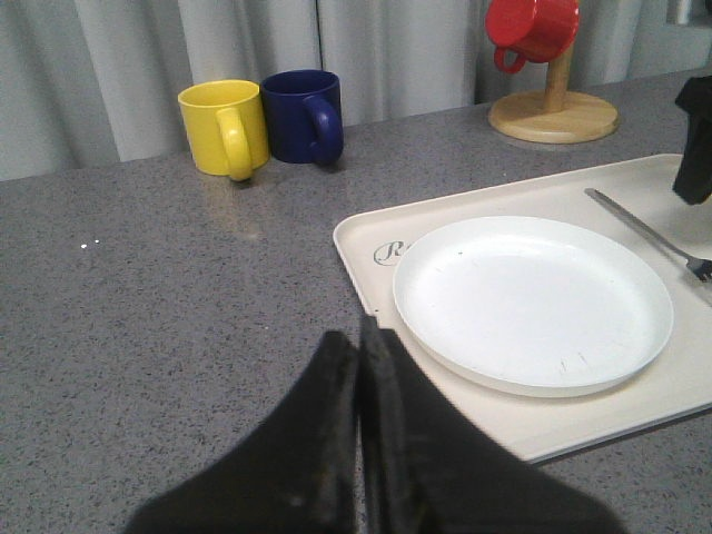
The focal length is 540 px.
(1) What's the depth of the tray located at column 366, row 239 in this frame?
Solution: It's 48.0 centimeters away.
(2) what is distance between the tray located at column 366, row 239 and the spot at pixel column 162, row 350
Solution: Around 19.0 centimeters, point to point.
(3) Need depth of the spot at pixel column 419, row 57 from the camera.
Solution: Estimated at 68.3 centimeters.
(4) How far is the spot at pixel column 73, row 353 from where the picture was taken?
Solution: I'd say 38.6 centimeters.
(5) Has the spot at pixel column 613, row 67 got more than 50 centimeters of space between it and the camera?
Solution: Yes.
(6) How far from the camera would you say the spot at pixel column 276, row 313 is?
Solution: 40.7 centimeters from the camera.
